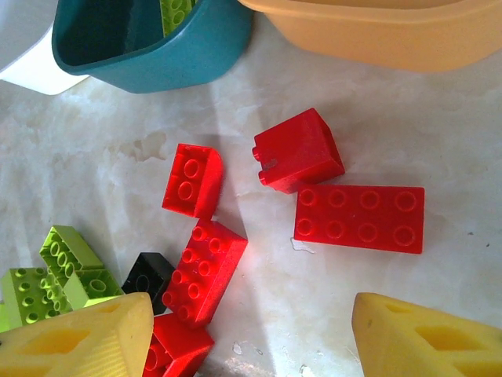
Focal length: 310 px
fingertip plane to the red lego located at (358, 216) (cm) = 6.4
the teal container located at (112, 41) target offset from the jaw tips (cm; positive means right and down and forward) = [-12.9, -7.5, 25.0]
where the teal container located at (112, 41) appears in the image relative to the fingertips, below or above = above
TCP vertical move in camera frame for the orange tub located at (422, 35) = up
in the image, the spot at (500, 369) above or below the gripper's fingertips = below
